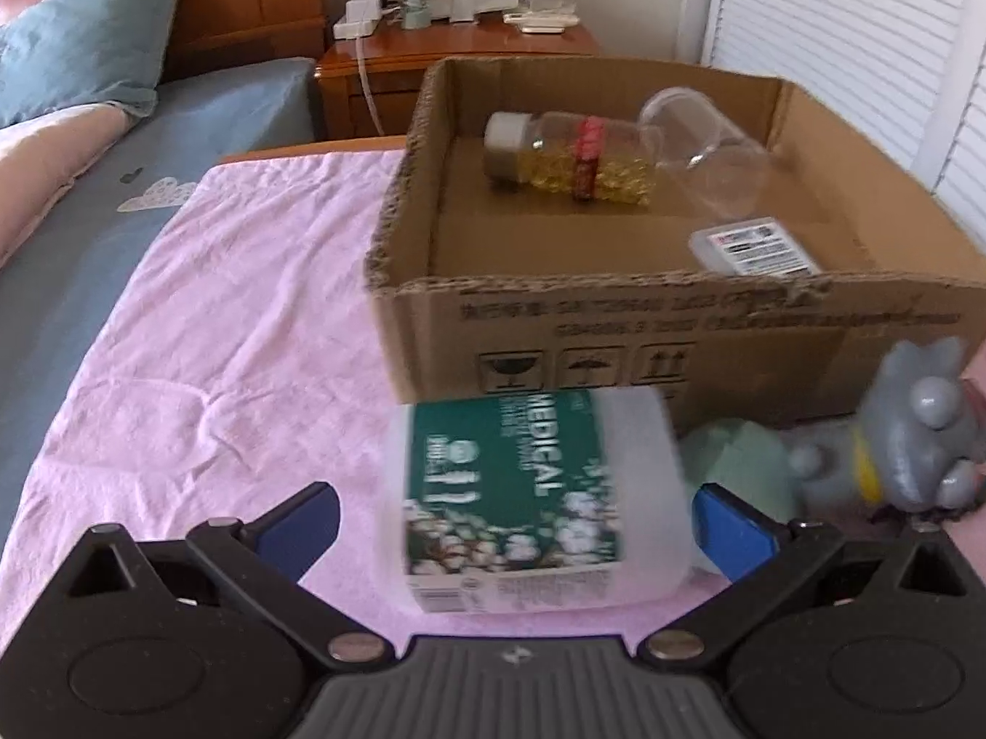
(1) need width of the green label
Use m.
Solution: Looks like 0.054m.
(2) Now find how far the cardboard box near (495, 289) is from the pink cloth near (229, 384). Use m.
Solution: Around 0.143m, point to point.
